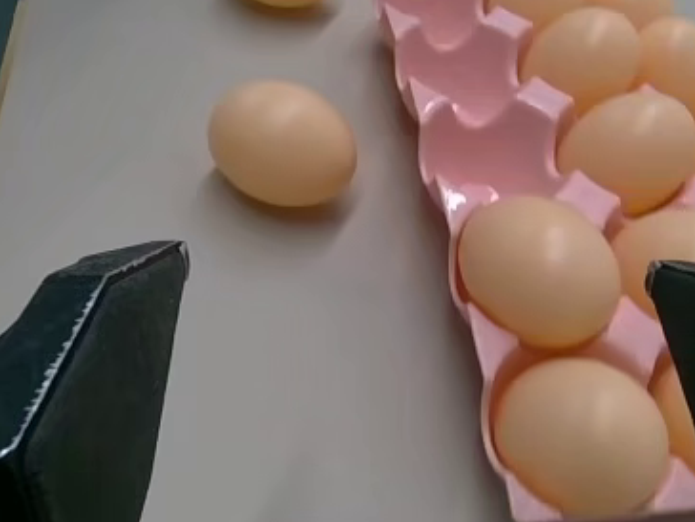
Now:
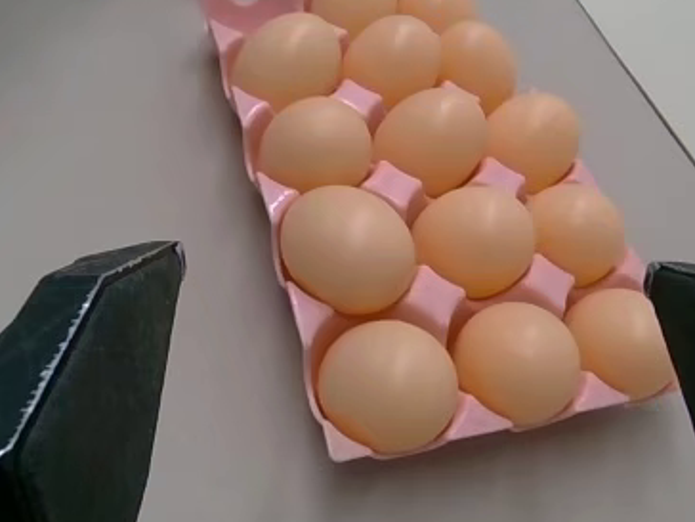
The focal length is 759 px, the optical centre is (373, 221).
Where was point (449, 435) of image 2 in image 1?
[654, 505]
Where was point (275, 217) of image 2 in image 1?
[455, 227]
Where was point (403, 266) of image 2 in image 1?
[604, 295]
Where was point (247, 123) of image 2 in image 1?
[424, 119]
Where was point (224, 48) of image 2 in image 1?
[399, 35]
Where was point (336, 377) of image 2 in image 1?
[519, 421]
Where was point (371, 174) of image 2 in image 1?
[563, 186]
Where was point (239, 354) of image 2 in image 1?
[402, 377]
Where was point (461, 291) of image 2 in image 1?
[662, 331]
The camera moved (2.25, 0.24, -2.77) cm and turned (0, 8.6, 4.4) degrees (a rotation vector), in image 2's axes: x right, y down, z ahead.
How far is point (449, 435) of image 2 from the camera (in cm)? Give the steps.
Match in image 1: (654, 505)
Lens distortion: small
With the camera's turn undone = (654, 505) rotated by (0, -8.6, -4.4) degrees = (550, 475)
Shift in x = 550 - 449 = 101 px
Pixels from centre = 550 - 373 = 177 px
Depth = (focal length * move right - pixels from centre * move ahead) / shift = (759 * 2.25 - 177 * (-2.77)) / 101 = (1707.75 - (-490.29)) / 101 = 2198.04 / 101 = 21.8 cm
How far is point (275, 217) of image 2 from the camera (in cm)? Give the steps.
Match in image 1: (455, 227)
Lens distortion: small
With the camera's turn undone = (455, 227) rotated by (0, -8.6, -4.4) degrees = (341, 225)
Shift in x = 341 - 275 = 66 px
Pixels from centre = 341 - 373 = -32 px
Depth = (focal length * move right - pixels from centre * move ahead) / shift = (759 * 2.25 - (-32) * (-2.77)) / 66 = (1707.75 - 88.64) / 66 = 1619.11 / 66 = 24.5 cm
